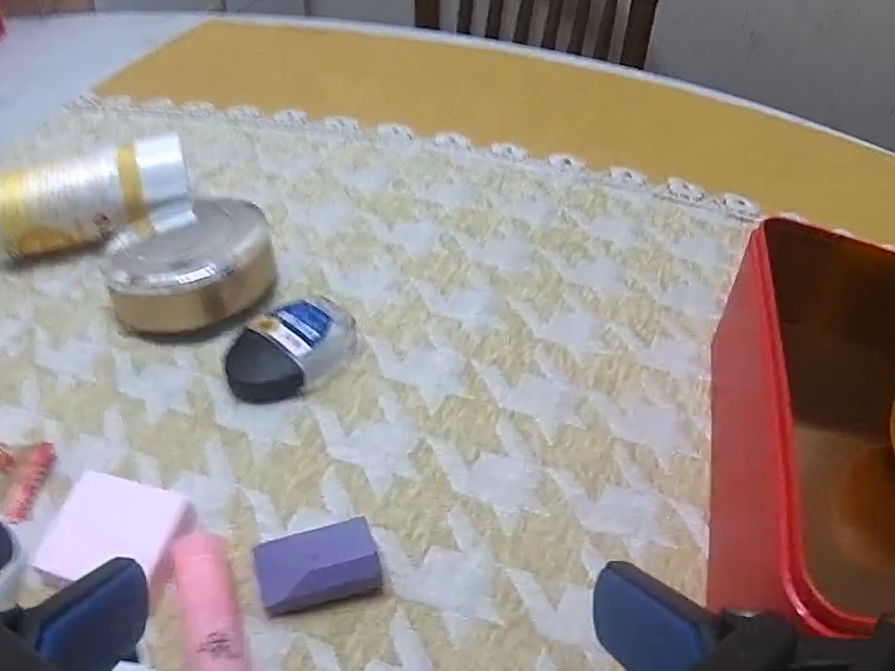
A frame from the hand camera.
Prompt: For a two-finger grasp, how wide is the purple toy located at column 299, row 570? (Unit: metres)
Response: About 0.022 m across.

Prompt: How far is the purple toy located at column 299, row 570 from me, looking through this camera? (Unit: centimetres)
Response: It's about 20.9 cm away.

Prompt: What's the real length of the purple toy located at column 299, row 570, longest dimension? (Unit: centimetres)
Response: Maybe 3.7 cm.

